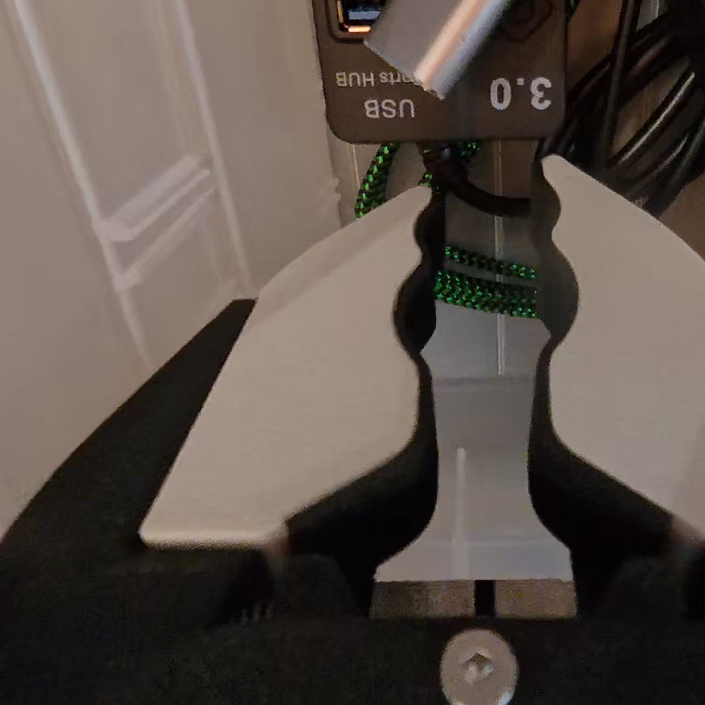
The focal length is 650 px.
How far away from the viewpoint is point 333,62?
0.363 ft

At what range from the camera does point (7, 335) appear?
0.079 meters

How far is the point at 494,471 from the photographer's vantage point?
169 mm

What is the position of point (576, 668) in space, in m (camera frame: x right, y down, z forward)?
(0.018, 0.024, 0.053)

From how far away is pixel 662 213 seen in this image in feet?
0.468

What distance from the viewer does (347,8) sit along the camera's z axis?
0.105m

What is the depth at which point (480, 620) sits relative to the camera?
0.057m

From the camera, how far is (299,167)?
13.8 cm

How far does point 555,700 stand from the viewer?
0.170 feet

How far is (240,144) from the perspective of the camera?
11.6 cm
